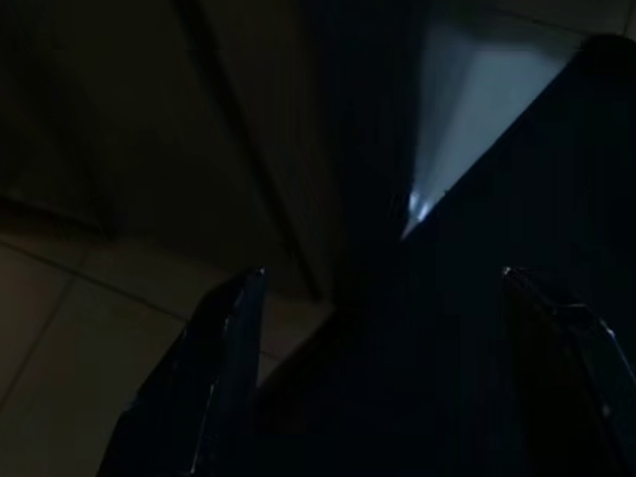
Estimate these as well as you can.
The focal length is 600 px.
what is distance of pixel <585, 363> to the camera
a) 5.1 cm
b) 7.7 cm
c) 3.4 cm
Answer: b
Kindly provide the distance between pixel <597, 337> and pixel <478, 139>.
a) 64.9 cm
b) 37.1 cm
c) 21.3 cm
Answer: a
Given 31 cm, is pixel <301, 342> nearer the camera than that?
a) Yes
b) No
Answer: b
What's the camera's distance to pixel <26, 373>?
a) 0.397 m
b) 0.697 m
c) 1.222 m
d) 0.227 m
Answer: b
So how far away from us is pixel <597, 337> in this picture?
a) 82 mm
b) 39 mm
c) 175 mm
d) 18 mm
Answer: a
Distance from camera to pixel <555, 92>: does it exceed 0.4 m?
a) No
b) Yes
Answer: b
